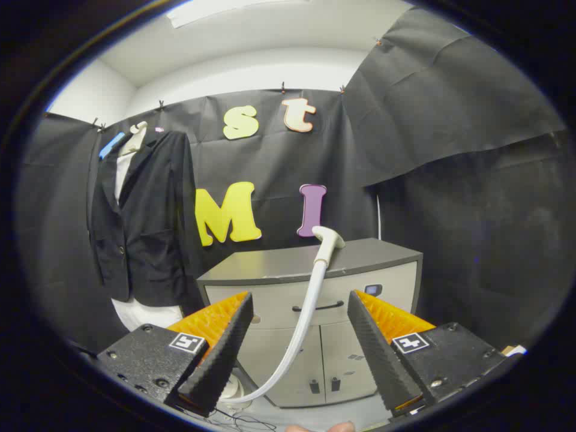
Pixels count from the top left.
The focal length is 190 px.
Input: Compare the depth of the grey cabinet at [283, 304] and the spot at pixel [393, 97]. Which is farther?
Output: The spot at pixel [393, 97] is deeper.
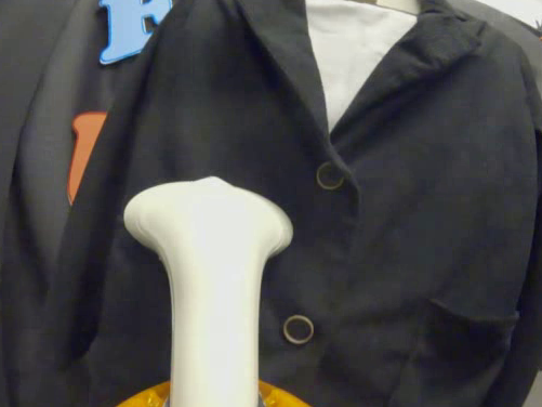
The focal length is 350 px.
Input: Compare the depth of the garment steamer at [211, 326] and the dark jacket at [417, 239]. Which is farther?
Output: The dark jacket is deeper.
